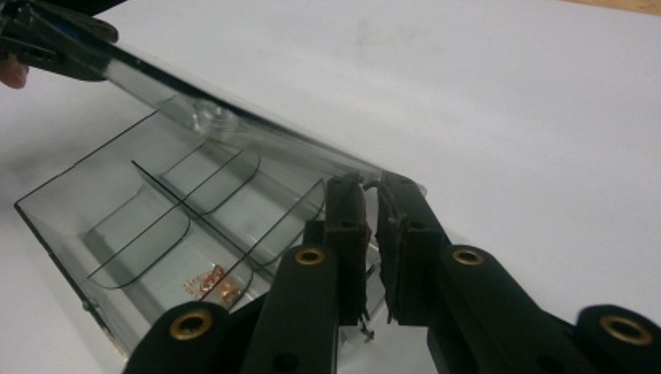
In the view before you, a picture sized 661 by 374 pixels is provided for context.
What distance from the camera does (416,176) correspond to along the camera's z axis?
22.5cm

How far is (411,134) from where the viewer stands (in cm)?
24.9

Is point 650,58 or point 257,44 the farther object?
point 257,44

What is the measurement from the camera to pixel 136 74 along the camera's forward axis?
18.6 cm

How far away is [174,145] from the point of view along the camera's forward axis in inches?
9.87

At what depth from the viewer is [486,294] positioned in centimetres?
6.1

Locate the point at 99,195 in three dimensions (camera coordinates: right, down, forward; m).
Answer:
(-0.148, 0.006, 0.224)

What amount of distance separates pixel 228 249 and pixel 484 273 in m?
0.167

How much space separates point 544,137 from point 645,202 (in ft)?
0.216

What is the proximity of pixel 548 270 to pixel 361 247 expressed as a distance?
148mm

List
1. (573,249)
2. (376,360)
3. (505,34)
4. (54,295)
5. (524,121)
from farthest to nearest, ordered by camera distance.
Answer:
(505,34) > (524,121) > (54,295) > (573,249) > (376,360)

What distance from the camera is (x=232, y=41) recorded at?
0.373m

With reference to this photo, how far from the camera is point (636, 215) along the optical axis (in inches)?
7.43

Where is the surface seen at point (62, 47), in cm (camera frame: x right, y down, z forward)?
(-13.6, -7.1, 17.7)

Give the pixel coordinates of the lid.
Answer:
(236, 129)

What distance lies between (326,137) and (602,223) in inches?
6.91

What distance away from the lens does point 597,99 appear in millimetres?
247

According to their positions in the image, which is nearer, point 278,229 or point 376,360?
point 376,360
